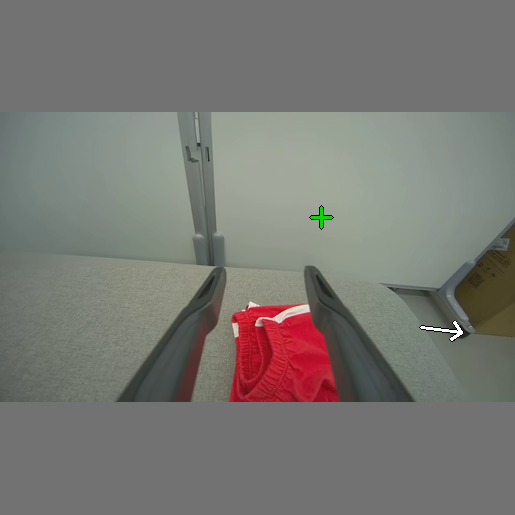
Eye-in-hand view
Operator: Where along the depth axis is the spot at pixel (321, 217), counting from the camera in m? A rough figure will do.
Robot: 0.59
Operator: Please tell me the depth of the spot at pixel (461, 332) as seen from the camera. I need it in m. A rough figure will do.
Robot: 0.71
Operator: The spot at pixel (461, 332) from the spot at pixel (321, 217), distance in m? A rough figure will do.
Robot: 0.71
